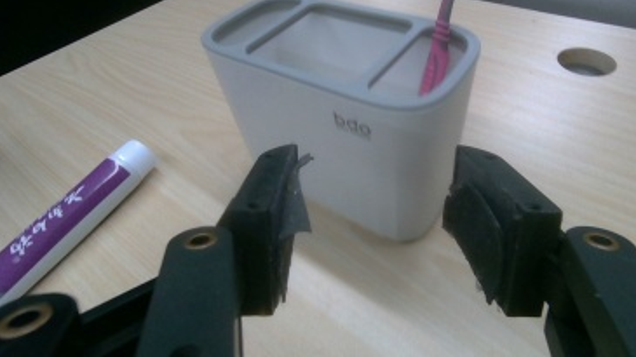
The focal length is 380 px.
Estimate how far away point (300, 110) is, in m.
0.194
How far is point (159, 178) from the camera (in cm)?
29.7
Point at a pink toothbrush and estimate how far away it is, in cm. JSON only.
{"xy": [438, 63], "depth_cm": 19.3}
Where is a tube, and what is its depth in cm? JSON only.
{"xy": [53, 235], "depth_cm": 24.1}
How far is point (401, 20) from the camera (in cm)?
21.1
